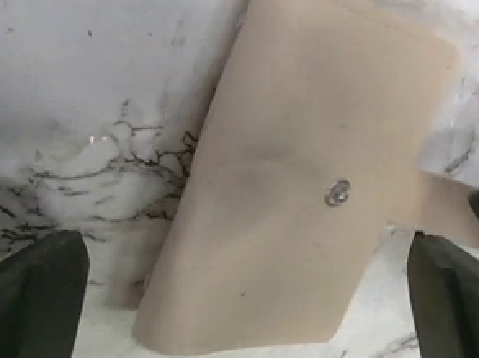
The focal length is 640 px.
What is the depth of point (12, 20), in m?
0.128
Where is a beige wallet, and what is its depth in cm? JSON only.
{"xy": [332, 85], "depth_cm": 17.2}
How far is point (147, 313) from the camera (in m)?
0.178
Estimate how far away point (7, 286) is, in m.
0.108
